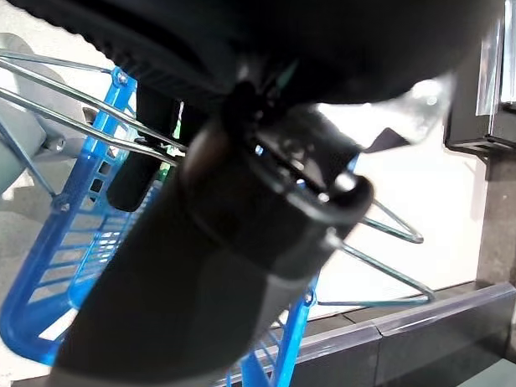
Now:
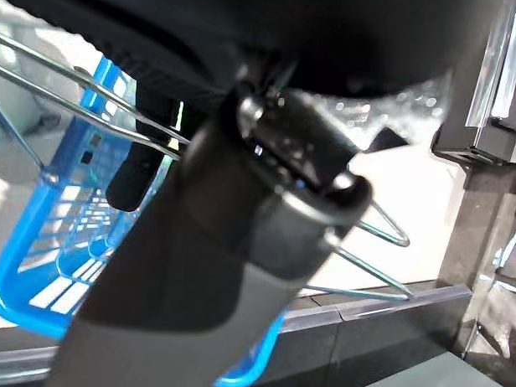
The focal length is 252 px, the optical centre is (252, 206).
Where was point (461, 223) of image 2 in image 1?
[490, 216]
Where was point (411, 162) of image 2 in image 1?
[425, 159]
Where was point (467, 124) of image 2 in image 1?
[478, 113]
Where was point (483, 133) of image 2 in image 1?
[496, 120]
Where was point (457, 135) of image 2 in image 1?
[469, 125]
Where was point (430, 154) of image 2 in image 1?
[443, 149]
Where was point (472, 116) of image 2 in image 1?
[480, 104]
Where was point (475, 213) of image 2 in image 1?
[503, 204]
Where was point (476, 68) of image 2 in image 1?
[477, 60]
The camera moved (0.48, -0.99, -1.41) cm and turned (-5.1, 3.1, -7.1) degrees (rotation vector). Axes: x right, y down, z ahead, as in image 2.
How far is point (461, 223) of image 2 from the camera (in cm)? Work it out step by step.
In image 1: (490, 216)
Lens distortion: small
With the camera's turn undone = (490, 216) rotated by (5.1, -3.1, 7.1) degrees = (463, 221)
Shift in x = 463 - 461 = 2 px, too small to triangulate
Estimated depth ~ 116.8 cm
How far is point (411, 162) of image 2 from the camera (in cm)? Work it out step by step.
In image 1: (425, 159)
Lens distortion: small
With the camera's turn undone = (425, 159) rotated by (5.1, -3.1, 7.1) degrees = (414, 158)
Shift in y = 158 - 162 = -4 px, too small to triangulate
Estimated depth ~ 93.8 cm
